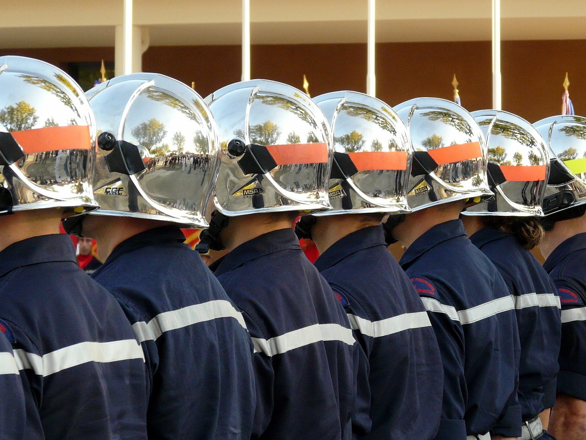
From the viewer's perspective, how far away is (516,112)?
23.7 meters

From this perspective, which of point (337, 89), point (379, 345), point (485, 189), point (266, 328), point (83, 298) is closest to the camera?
point (83, 298)

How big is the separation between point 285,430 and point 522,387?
2781 mm

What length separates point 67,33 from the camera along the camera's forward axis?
19687 mm

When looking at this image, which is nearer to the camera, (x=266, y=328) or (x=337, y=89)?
(x=266, y=328)

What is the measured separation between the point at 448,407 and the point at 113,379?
2.66m

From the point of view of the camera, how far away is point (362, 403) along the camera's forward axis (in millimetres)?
5672

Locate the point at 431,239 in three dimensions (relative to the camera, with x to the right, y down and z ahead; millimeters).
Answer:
(571, 78, 6855)

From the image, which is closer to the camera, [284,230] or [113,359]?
[113,359]

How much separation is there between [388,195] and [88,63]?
17867 mm

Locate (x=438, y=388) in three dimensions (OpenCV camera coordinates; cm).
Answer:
(52, 61, 600)

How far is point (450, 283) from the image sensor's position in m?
6.51

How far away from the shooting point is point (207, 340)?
4434 millimetres

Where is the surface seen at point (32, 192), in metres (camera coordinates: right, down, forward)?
(-0.62, -0.07, 3.95)

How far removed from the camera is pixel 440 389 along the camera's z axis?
6.02 m

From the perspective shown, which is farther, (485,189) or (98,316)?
(485,189)

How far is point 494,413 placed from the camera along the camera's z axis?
655 centimetres

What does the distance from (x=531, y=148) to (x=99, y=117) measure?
3.79 meters

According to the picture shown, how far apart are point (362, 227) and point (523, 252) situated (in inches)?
65.6

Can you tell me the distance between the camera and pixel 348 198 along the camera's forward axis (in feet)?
20.7

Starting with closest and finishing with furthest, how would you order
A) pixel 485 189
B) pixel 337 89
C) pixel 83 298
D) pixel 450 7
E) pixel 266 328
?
pixel 83 298, pixel 266 328, pixel 485 189, pixel 450 7, pixel 337 89

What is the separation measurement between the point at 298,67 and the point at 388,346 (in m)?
18.4

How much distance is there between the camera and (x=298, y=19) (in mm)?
18562
